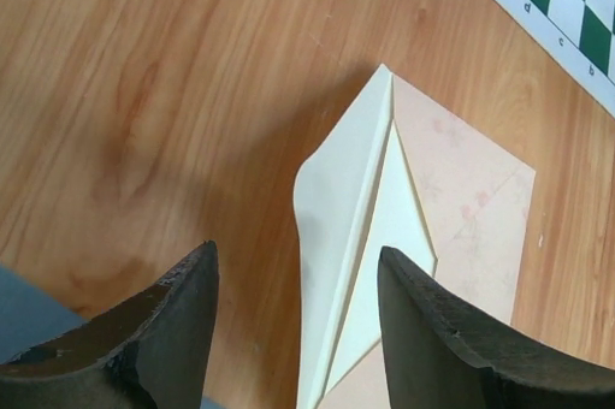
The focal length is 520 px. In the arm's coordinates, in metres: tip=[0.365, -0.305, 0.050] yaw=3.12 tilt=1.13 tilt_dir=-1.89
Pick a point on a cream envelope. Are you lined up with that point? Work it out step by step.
Cream envelope: pixel (408, 184)
Going straight down, the gripper lands at: (237, 259)
Offset right in the picture ≈ 0.084 m
Offset up in the picture ≈ 0.036 m
Picture right, in the arm's axes = (cos(yaw), sin(yaw)) = (cos(3.12), sin(3.12)) = (-1.000, 0.022)
Picture up, in the arm's axes = (-sin(yaw), cos(yaw)) = (-0.022, -1.000)
Move = offset right × picture right + offset up × picture up = 0.084 × (-1.000, 0.022) + 0.036 × (-0.022, -1.000) = (-0.085, -0.034) m
Goal = tip + move = (0.365, -0.305) + (-0.085, -0.034) = (0.280, -0.339) m
Distance to move = √((-0.085)² + (-0.034)²) = 0.092 m
Lined up (within 0.02 m)? 0.092 ≥ 0.02, so no
